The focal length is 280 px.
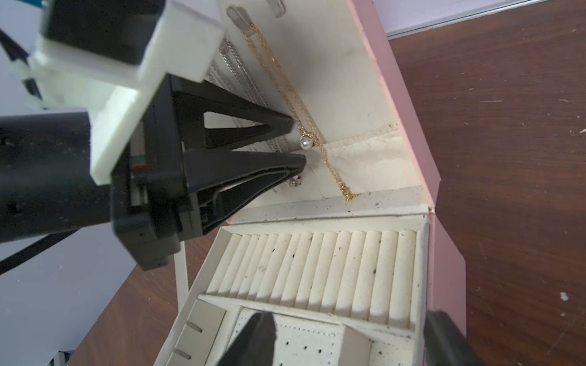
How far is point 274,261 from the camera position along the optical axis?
256mm

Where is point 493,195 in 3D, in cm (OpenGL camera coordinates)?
(17.8, -1.0, -23.1)

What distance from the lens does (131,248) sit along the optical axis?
163 millimetres

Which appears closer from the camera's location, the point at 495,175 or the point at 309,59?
the point at 309,59

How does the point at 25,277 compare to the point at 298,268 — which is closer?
the point at 298,268

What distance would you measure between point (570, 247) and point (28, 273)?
785 millimetres

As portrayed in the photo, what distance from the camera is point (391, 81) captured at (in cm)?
13.6

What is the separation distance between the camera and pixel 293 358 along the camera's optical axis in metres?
0.201

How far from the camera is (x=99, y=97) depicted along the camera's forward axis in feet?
0.414

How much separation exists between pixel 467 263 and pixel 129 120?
244 millimetres

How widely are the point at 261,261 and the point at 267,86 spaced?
0.146m

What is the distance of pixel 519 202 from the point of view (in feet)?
0.704

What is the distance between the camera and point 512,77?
0.907 ft

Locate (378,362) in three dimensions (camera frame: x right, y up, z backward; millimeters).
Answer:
(56, -106, -185)

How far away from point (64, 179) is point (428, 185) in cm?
18.9

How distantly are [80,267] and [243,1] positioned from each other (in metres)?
0.652

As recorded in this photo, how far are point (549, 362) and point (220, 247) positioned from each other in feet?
0.900

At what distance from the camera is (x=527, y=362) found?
0.170m

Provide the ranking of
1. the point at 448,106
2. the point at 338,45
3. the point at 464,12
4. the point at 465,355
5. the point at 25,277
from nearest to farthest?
the point at 465,355 → the point at 338,45 → the point at 448,106 → the point at 464,12 → the point at 25,277

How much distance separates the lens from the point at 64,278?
0.624 m

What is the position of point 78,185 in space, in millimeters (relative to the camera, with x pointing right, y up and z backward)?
(-106, 0, -161)

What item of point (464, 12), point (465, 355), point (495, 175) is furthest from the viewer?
point (464, 12)
